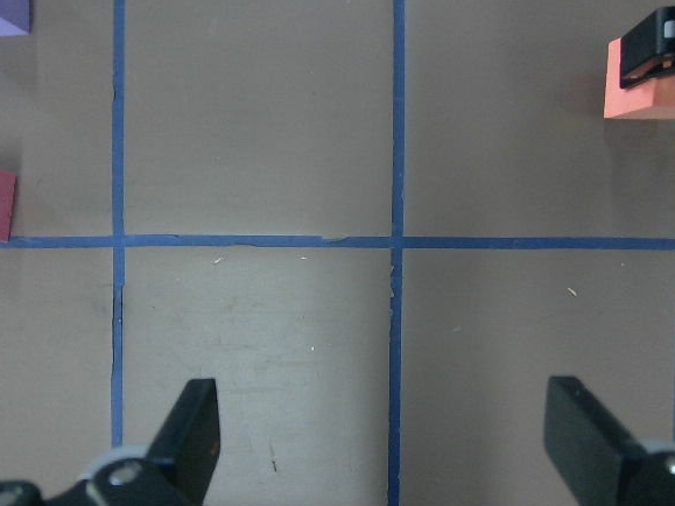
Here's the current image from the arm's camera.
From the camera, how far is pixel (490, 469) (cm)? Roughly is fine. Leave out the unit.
46
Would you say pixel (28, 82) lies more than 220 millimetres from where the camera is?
yes
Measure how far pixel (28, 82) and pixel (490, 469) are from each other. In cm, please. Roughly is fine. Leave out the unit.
52
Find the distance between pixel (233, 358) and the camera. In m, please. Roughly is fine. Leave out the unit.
0.47
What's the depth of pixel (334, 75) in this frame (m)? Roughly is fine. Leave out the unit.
0.46
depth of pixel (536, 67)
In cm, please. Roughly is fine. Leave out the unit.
45
